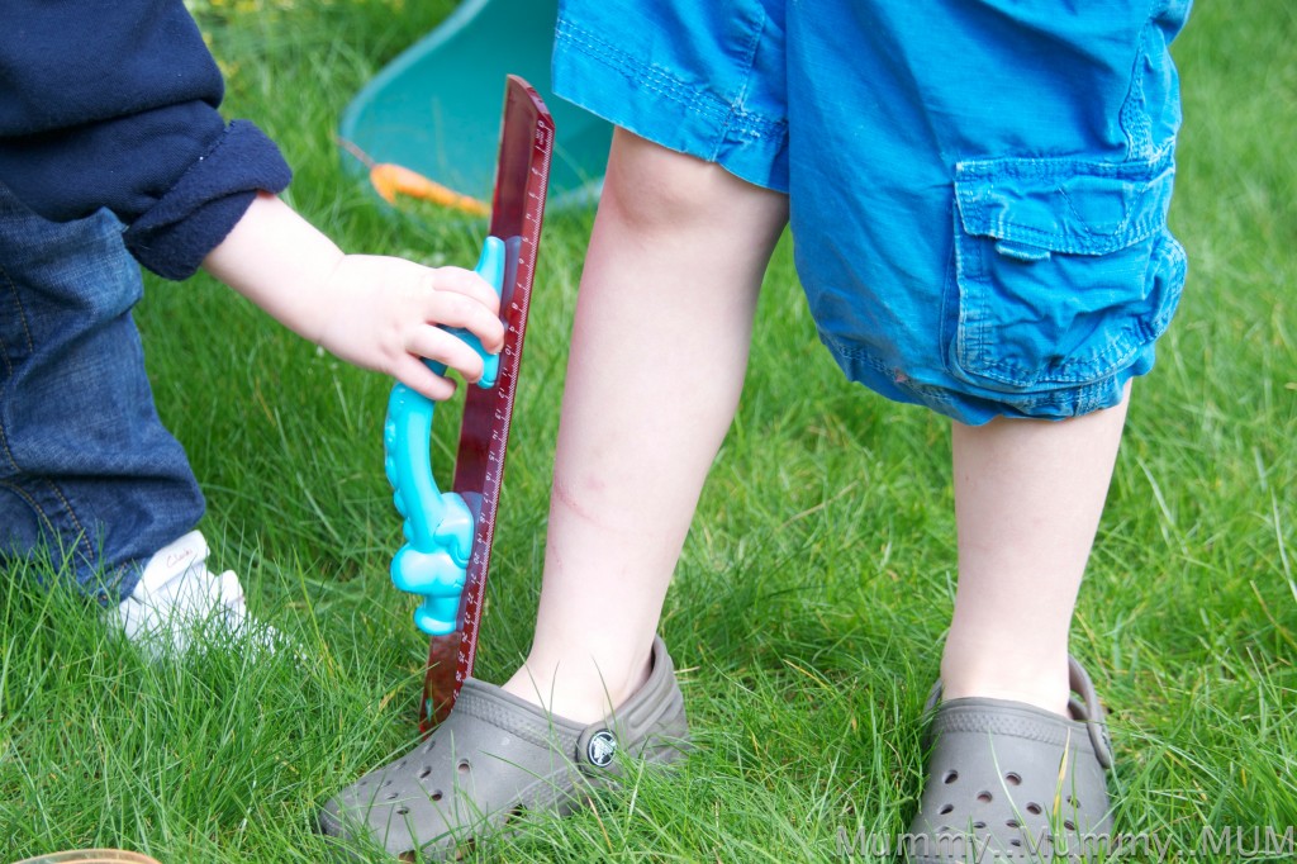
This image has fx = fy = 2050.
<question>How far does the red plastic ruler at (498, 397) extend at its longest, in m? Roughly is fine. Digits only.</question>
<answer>0.31</answer>
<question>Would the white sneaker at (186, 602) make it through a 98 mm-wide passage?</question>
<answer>Yes</answer>
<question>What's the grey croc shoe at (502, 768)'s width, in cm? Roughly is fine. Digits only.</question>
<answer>7</answer>
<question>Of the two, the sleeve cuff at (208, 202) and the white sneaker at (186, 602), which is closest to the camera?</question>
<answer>sleeve cuff</answer>
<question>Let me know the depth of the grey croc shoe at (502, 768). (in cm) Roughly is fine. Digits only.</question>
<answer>97</answer>
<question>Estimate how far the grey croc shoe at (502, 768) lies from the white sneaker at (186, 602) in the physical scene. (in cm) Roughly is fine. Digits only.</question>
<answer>22</answer>
